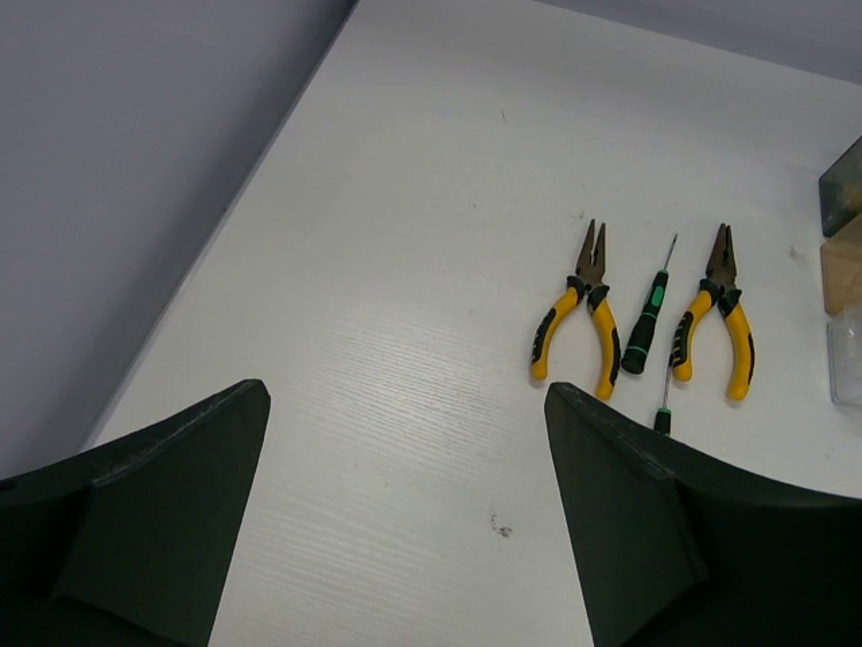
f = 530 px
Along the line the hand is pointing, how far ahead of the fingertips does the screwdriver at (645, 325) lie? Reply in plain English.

That'd be 18 centimetres.

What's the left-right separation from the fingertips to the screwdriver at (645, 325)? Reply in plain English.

18 centimetres right, more or less.

